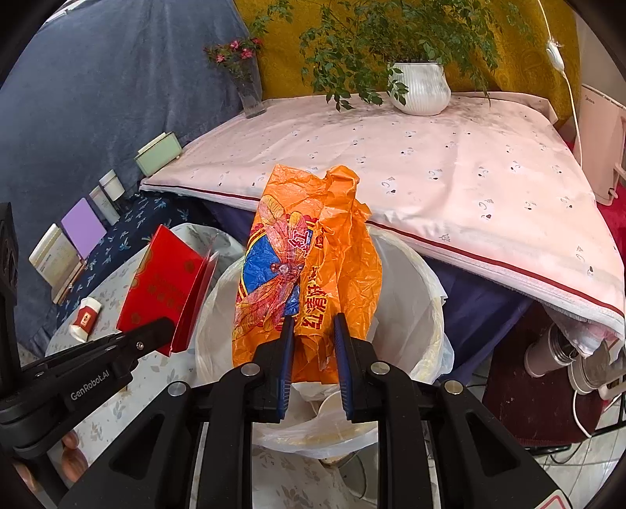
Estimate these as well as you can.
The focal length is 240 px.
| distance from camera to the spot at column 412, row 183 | 27.6 cm. |
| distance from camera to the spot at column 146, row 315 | 13.6 cm. |
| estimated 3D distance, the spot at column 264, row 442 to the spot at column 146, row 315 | 12.6 cm. |
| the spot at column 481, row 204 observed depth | 22.2 cm. |
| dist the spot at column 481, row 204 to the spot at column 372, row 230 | 13.5 cm. |
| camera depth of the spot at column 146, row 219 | 65.3 cm. |
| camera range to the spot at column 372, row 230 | 26.7 cm. |
